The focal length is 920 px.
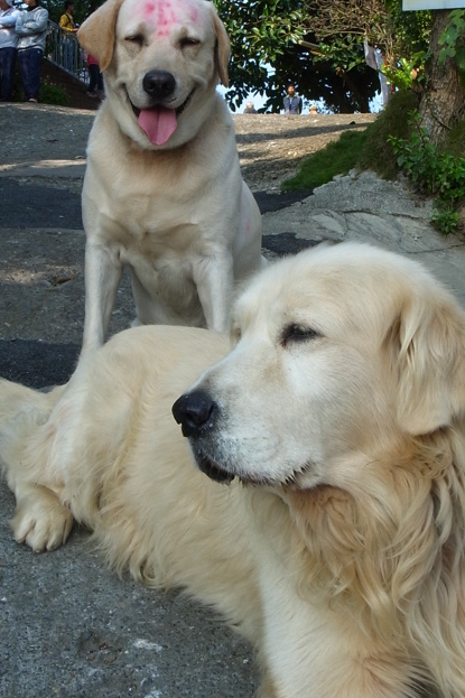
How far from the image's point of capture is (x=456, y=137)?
309 inches

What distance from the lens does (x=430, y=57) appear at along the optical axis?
8110mm

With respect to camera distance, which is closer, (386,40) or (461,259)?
(461,259)

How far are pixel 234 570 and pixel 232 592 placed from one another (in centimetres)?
6

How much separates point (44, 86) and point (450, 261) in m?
15.9

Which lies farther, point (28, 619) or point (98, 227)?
point (98, 227)

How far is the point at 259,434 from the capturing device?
6.46 feet

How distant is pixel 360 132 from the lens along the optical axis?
10.7 metres

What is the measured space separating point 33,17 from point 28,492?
43.0ft

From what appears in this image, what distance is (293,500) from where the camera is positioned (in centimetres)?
210

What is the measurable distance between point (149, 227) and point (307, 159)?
669 centimetres

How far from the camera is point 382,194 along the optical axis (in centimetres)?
810

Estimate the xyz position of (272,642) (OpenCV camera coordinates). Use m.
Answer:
(0.09, 0.68, 2.19)

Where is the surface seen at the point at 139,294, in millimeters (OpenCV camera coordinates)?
(-464, -275, 4552)

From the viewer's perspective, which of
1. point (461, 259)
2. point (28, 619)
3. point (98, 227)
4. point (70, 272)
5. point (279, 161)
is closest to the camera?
point (28, 619)

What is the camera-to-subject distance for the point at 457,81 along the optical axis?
7.93 meters

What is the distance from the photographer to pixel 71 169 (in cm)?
1039

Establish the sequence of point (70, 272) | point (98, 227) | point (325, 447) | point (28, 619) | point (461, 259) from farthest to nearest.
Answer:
point (461, 259), point (70, 272), point (98, 227), point (28, 619), point (325, 447)

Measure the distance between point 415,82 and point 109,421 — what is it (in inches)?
257

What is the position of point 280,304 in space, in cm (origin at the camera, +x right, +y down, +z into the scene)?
(11, -10, 212)

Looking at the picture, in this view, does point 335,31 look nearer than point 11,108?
No

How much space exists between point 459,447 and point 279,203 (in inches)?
270

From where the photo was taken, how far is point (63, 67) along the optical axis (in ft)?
89.5
